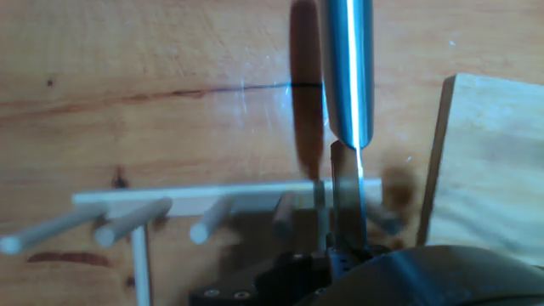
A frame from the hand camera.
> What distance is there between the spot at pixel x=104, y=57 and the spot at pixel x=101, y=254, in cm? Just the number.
14.7
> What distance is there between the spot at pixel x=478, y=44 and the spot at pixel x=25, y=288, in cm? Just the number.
38.7
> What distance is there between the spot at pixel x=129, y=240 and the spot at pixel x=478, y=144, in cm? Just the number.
26.2
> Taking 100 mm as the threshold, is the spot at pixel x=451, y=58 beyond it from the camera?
Yep
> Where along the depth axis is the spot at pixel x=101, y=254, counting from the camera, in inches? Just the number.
11.5
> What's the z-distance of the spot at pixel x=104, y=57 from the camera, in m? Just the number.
0.285
